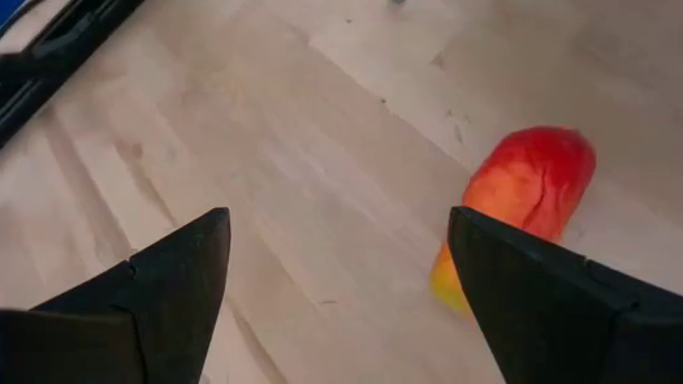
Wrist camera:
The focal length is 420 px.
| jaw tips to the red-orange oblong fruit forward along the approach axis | 4.2 in |
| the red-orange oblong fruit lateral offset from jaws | 4.5 in right |
